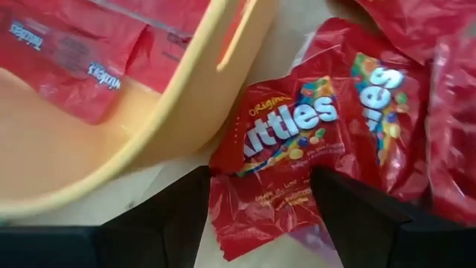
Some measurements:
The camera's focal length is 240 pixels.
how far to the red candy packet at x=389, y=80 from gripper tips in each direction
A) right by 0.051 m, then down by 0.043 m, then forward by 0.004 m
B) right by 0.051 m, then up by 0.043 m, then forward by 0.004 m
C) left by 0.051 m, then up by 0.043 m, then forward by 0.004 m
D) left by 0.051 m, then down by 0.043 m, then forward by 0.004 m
B
